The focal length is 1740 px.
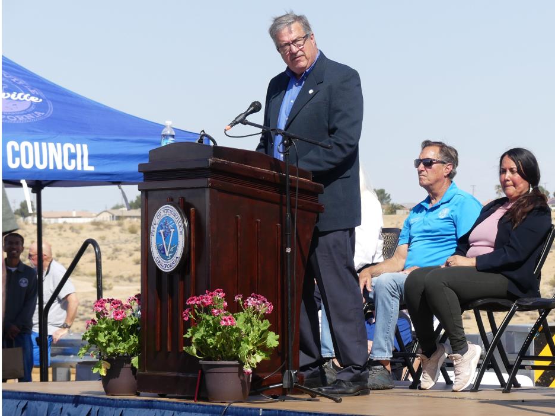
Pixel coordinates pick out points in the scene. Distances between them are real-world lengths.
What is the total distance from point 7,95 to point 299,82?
16.8 feet

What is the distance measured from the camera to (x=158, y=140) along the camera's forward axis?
47.8ft

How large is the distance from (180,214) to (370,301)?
14.5 feet

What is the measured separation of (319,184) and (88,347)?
1.49 meters

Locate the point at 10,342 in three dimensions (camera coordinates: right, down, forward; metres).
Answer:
(-2.56, 1.30, 16.70)

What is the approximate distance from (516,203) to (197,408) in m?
3.44

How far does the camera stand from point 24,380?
15.3 metres

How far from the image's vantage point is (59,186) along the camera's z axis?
17979mm

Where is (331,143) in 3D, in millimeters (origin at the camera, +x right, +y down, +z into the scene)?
(279, -333, 8915)

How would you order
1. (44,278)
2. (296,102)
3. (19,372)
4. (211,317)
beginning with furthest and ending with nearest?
(44,278) > (19,372) > (296,102) > (211,317)

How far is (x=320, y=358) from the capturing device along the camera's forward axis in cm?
928

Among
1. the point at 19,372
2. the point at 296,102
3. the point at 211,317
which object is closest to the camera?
the point at 211,317

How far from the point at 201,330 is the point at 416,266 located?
4.45 metres

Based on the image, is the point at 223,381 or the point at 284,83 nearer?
the point at 223,381

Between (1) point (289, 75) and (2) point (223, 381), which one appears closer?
(2) point (223, 381)

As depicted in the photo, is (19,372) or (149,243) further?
(19,372)

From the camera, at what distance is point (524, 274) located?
10211 mm

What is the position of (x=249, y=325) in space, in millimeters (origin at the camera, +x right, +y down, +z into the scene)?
(-123, 527, 7776)

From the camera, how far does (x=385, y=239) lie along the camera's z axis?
15679 mm

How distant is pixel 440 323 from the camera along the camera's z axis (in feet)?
35.9

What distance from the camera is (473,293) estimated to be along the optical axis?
1018 cm

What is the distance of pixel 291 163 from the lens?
8.95 m

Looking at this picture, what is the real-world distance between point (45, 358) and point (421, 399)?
576cm
